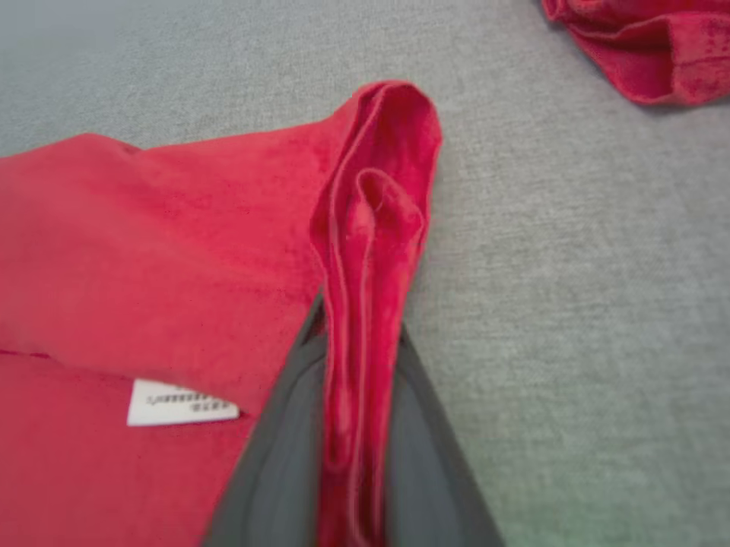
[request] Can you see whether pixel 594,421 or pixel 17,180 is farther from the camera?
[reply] Pixel 17,180
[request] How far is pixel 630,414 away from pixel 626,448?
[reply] ~0.007 m
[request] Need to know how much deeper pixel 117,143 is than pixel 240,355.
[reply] ~0.038 m
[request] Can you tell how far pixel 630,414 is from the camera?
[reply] ~0.080 m
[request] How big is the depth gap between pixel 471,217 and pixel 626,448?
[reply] ~0.029 m
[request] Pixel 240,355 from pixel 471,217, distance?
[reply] ~0.072 m
